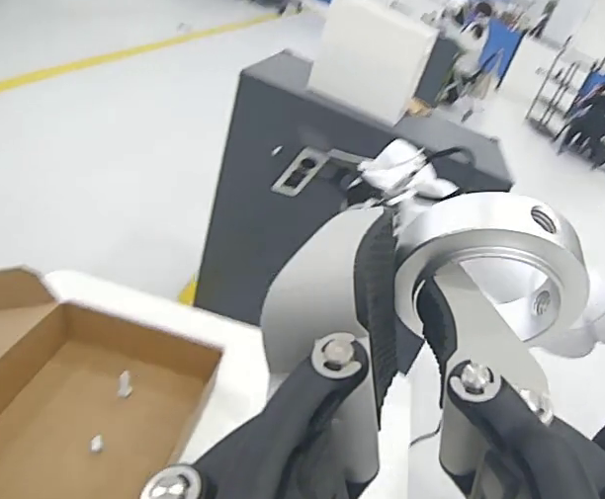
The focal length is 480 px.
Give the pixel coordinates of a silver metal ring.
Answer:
(504,253)

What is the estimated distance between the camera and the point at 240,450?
0.262ft

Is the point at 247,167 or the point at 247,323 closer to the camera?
the point at 247,167

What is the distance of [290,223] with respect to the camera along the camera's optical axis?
4.469 ft

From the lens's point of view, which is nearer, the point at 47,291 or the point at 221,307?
the point at 47,291

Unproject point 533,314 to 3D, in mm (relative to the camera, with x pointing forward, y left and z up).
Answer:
(124, -64, -19)

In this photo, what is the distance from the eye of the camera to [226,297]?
1.570 metres

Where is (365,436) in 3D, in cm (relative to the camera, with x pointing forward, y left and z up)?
(9.3, -1.2, -3.7)

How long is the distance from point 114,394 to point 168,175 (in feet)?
6.626

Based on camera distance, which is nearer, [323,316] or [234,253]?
[323,316]

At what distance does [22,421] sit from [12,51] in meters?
3.270

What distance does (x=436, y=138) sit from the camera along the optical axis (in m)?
1.208

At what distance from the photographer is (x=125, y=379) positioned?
64.5cm

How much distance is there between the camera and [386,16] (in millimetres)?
1108

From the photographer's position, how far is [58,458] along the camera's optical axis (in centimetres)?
57.3

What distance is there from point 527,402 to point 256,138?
1230mm

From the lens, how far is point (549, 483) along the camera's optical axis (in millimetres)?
65

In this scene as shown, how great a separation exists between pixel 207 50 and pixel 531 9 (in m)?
4.621
